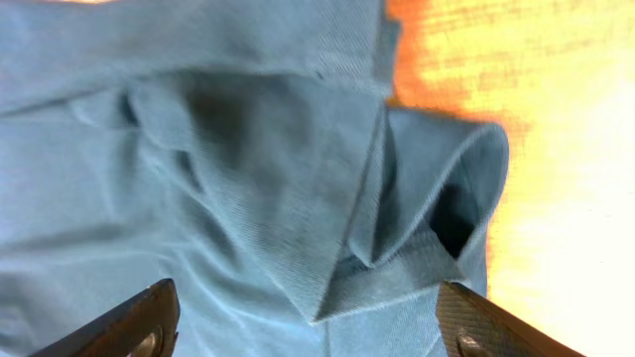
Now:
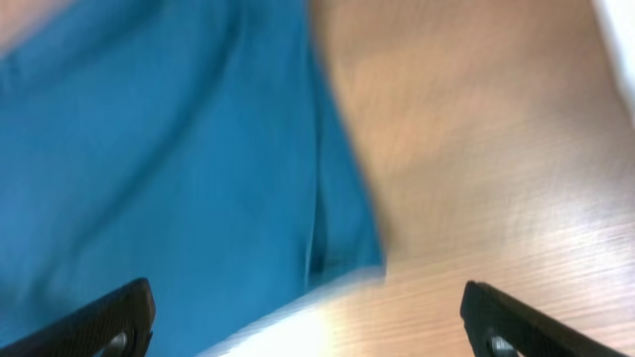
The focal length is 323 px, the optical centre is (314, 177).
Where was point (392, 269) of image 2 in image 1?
out of view
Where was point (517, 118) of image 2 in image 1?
out of view
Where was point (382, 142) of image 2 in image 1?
out of view
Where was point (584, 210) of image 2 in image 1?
out of view
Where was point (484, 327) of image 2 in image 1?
on the gripper
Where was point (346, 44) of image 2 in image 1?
out of view
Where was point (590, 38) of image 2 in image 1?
out of view
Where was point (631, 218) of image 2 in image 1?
out of view
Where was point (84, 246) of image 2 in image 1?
[80, 234]
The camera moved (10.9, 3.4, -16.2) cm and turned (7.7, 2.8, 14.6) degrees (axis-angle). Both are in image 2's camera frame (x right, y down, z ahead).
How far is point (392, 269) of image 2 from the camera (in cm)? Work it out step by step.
In image 1: out of view, so can't triangulate
Estimated depth ≈ 32.1 cm
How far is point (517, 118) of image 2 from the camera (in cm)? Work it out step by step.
In image 1: out of view, so can't triangulate
Estimated depth ≈ 26.9 cm
